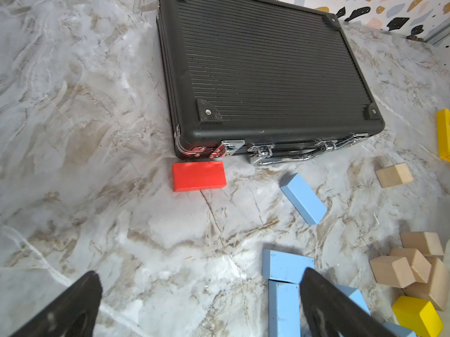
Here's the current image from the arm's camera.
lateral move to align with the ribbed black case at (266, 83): 7.7 centimeters to the right.
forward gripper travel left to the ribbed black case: 18.9 centimeters.
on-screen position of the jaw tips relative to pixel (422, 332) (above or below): Above.
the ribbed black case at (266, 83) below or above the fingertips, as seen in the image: Above.
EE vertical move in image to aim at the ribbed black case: Up.
